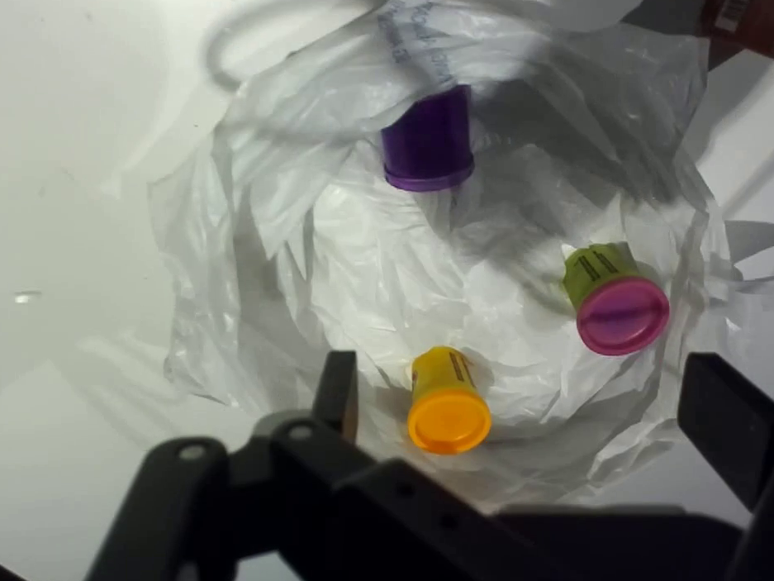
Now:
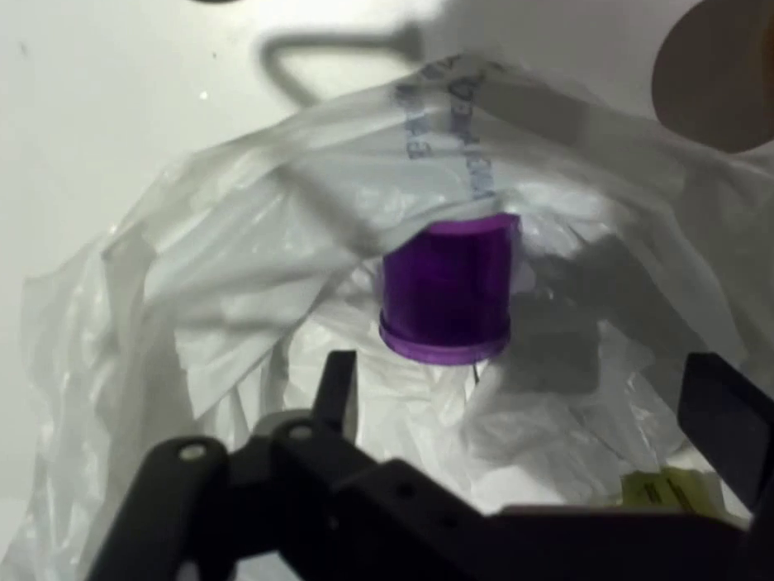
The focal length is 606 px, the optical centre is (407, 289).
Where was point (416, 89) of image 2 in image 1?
[390, 15]
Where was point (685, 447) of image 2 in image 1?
[601, 224]
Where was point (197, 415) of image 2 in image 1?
[268, 257]
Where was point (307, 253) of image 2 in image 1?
[335, 135]
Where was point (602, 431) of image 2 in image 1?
[544, 223]
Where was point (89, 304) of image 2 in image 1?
[206, 189]
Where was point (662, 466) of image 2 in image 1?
[588, 243]
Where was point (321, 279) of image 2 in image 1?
[343, 152]
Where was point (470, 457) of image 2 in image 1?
[458, 256]
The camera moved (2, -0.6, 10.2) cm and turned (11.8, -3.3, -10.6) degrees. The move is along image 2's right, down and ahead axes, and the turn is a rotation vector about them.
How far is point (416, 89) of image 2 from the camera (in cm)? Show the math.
In image 1: (390, 15)
Lens distortion: small
Without the rotation = (390, 15) rotated by (-11.8, 3.3, 10.6) degrees = (461, 158)
Parallax in y = 158 - 89 = 69 px
Pixels from centre = 158 - 289 = -131 px
Depth = (focal length * move down - pixels from centre * move ahead) / parallax = (606 * (-0.6) - (-131) * 10.2) / 69 = (-363.6 - (-1336.2)) / 69 = 972.6 / 69 = 14.1 cm
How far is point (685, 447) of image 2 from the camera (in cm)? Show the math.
In image 1: (601, 224)
Lens distortion: small
Without the rotation = (601, 224) rotated by (-11.8, 3.3, 10.6) degrees = (639, 390)
Parallax in y = 390 - 447 = -57 px
Pixels from centre = 390 - 289 = 101 px
Depth = (focal length * move down - pixels from centre * move ahead) / parallax = (606 * (-0.6) - 101 * 10.2) / (-57) = (-363.6 - 1030.2) / (-57) = -1393.8 / (-57) = 24.5 cm
